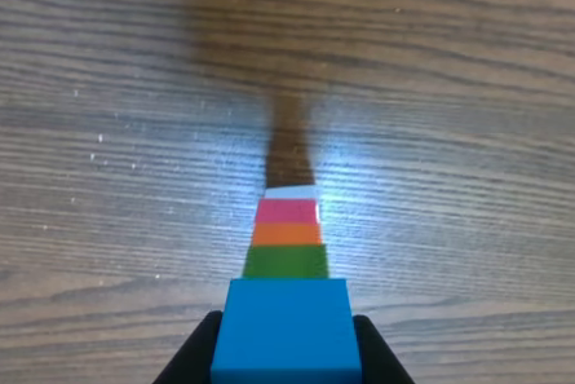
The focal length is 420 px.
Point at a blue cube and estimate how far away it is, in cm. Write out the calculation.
Position in the image: (287, 358)
Edge pixels: (215, 357), (358, 357)
Span in the image = 358 - 215 = 143 px
Real span ~ 2.5 cm
Distance from the camera = focal length * real span / span in the image = 420 * 2.5 / 143 = 7.3 cm
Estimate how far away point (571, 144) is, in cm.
20.6
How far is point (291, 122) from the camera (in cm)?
20.2
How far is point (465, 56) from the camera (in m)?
0.190
